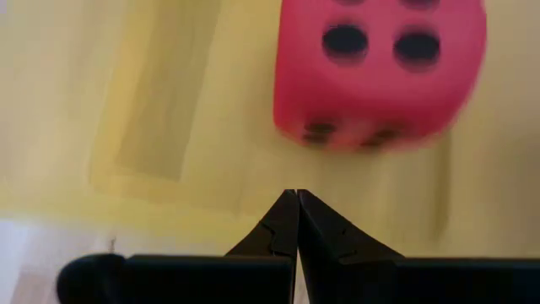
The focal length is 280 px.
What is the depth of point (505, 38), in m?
0.179
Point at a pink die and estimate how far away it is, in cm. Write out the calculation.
Location: (380, 57)
Edges: (276, 74), (477, 74)
Apparent size = 477 − 276 = 201 px
Actual size ≈ 7.2 cm
Depth = focal length × actual size / apparent size = 280 × 7.2 / 201 = 10.0 cm
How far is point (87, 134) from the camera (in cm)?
18.7
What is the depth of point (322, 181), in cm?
17.1
